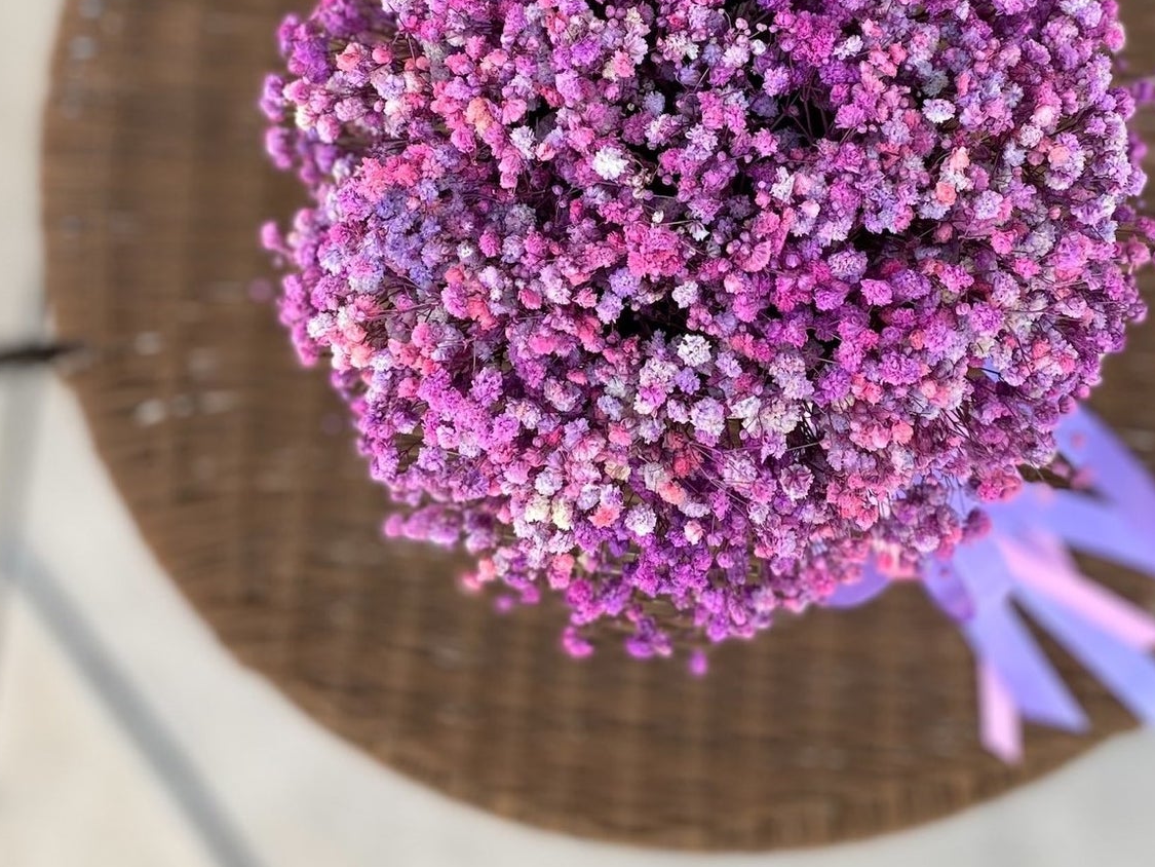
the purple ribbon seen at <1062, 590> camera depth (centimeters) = 61.5
